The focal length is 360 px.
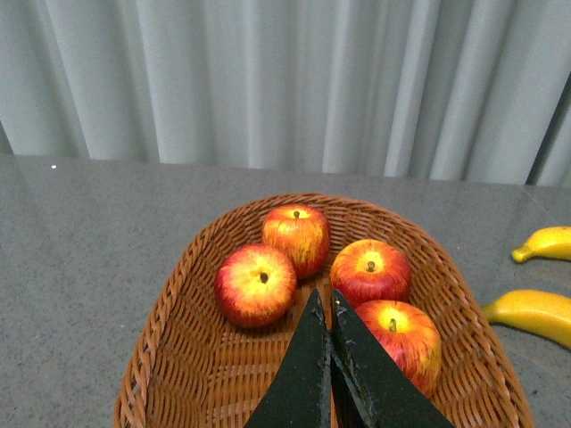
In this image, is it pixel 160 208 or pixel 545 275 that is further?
pixel 160 208

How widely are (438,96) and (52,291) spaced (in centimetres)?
59.6

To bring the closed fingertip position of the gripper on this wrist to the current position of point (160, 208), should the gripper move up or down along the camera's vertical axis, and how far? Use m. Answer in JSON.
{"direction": "up", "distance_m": 0.037}

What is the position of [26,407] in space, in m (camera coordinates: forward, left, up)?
(0.262, 0.192, -0.139)

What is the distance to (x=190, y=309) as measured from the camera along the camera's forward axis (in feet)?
0.93

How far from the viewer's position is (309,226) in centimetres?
32.8

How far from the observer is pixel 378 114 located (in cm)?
60.4

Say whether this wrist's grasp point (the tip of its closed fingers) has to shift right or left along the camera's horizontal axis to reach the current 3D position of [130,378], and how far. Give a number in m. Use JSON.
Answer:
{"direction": "left", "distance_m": 0.101}

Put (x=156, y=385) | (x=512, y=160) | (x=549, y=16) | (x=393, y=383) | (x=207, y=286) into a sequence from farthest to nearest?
(x=512, y=160) → (x=549, y=16) → (x=207, y=286) → (x=156, y=385) → (x=393, y=383)

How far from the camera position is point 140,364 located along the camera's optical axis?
0.22 m

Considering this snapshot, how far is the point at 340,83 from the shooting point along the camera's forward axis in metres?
0.55

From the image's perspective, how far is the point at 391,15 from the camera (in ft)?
1.71

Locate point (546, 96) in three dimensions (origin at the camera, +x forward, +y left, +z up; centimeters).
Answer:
(52.0, -38.6, 18.1)

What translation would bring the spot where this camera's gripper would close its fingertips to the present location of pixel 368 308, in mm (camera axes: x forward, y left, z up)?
(149, -50, -42)

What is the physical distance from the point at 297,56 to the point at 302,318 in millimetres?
563

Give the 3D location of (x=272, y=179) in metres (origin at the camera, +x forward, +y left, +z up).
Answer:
(0.610, 0.021, 0.067)

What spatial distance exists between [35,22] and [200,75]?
0.923ft

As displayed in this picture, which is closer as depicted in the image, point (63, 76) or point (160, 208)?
point (160, 208)

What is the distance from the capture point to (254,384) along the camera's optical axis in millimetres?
266

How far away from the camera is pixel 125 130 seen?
65.2 centimetres

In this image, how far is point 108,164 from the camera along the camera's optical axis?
2.153 ft

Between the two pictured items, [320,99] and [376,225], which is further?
[320,99]

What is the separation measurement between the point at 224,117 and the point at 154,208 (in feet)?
0.71

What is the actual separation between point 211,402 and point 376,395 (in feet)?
0.74

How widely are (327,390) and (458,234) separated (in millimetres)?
456

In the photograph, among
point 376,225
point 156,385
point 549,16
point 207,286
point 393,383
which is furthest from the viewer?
point 549,16

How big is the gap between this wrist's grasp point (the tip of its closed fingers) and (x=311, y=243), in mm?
226
